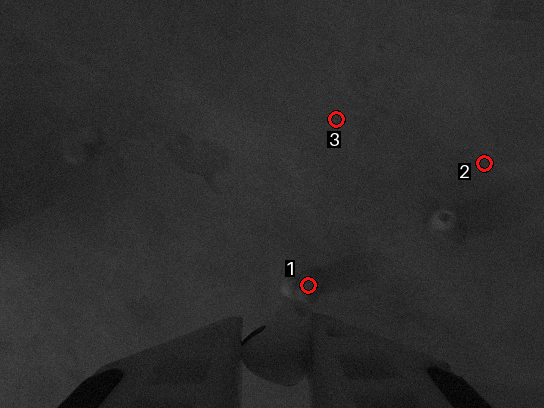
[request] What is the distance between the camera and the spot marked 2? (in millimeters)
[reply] 187
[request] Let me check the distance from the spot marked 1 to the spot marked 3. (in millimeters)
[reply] 100
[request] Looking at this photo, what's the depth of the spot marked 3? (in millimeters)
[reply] 198
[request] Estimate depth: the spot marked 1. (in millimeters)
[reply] 198
